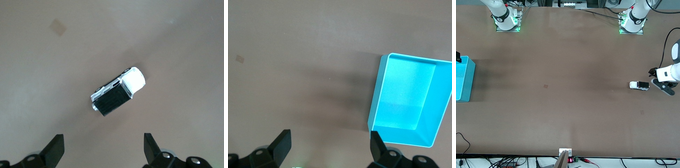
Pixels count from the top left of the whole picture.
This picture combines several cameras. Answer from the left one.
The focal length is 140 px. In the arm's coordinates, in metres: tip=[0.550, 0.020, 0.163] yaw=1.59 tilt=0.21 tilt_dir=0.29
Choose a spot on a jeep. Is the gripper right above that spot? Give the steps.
Jeep: pixel (118, 91)
Where the gripper would land: (104, 98)
Error right in the picture ~ 0.030 m
Error up in the picture ~ 0.012 m
Picture right, in the arm's axes = (cos(yaw), sin(yaw)) = (cos(1.59), sin(1.59)) = (-0.019, 1.000)
Picture up, in the arm's axes = (-sin(yaw), cos(yaw)) = (-1.000, -0.019)
Move = error right * picture right + error up * picture up = 0.030 * (-0.019, 1.000) + 0.012 * (-1.000, -0.019) = (-0.013, 0.030) m
Target = tip + move = (0.550, 0.020) + (-0.013, 0.030) = (0.537, 0.050) m
Distance to move = sqrt((-0.013)**2 + 0.030**2) = 0.033 m
Lined up (within 0.02 m)? 0.033 >= 0.02, so no
